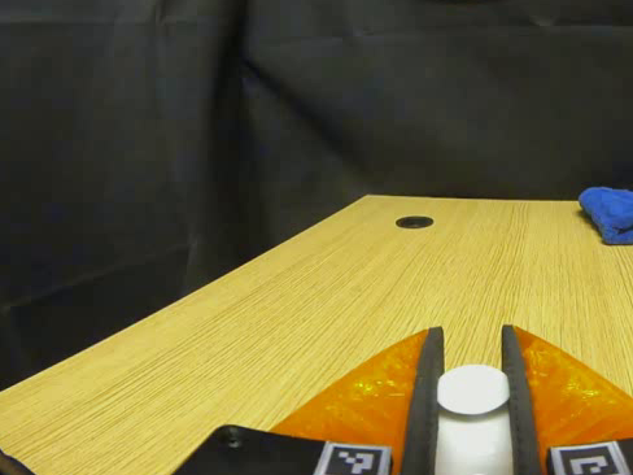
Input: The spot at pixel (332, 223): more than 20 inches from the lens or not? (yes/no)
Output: yes
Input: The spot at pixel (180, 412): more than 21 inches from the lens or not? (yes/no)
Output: no
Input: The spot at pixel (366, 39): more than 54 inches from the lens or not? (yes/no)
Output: no
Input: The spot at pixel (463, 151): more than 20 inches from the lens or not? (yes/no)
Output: yes
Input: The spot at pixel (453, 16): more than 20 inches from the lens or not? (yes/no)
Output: yes
